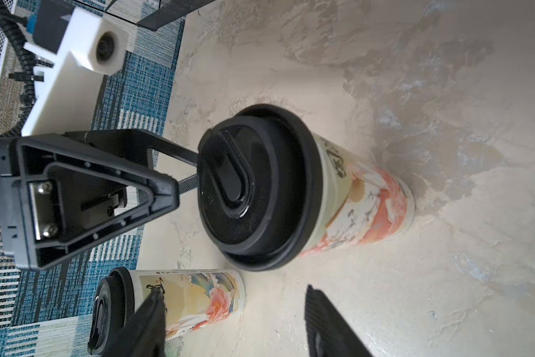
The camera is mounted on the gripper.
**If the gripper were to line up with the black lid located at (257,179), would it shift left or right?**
right

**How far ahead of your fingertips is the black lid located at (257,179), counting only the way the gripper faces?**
The black lid located at (257,179): 5.8 centimeters.

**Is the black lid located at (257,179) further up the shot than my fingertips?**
Yes.

